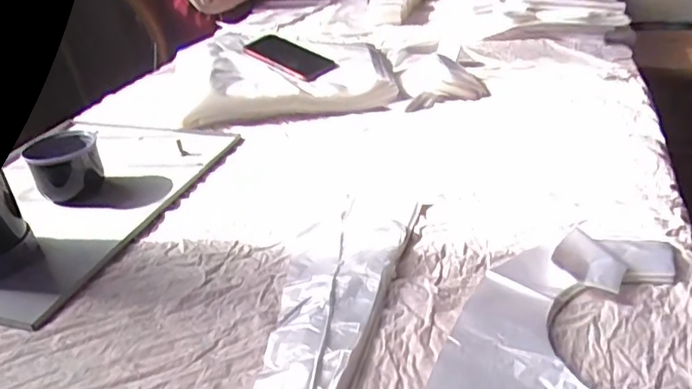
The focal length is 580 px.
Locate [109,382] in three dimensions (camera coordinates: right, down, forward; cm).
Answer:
(-20.2, 16.0, 49.7)

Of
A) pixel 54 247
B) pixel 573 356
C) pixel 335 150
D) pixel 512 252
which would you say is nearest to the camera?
pixel 573 356

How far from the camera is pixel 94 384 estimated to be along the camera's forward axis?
49.8 cm

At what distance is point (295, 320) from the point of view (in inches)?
20.93

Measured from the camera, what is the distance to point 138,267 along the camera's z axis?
25.18 inches

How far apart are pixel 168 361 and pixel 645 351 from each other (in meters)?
0.40

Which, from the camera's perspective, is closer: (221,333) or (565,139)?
(221,333)

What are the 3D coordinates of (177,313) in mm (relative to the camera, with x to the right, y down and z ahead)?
(-163, 115, 564)

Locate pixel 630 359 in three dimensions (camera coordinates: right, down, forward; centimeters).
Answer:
(22.9, 13.2, 46.8)

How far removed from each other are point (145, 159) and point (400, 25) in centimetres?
85.2

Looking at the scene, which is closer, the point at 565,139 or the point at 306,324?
the point at 306,324

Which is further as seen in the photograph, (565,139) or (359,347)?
(565,139)

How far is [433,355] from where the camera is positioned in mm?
490

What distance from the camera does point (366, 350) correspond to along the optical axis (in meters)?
0.50

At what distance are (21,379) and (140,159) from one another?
0.45m

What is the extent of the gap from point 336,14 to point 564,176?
0.86 metres

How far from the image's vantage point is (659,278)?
53.8cm

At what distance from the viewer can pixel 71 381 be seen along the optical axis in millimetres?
503

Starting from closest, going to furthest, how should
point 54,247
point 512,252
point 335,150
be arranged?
point 512,252
point 54,247
point 335,150

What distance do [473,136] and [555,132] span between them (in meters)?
0.14

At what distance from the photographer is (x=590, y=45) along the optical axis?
3.851 ft

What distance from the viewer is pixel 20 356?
1.750 ft

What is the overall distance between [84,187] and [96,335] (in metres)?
0.29
